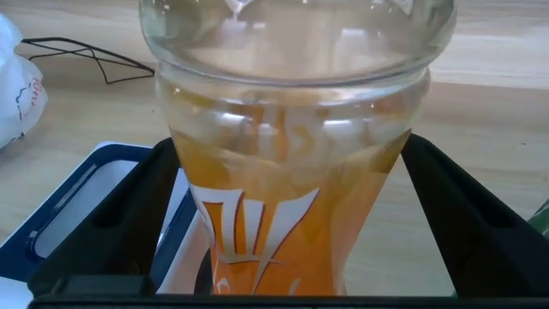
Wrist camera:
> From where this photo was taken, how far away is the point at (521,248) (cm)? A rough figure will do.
7
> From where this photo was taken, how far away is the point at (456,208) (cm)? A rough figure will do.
9
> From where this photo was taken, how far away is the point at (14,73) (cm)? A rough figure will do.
29
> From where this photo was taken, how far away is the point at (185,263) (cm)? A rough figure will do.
13
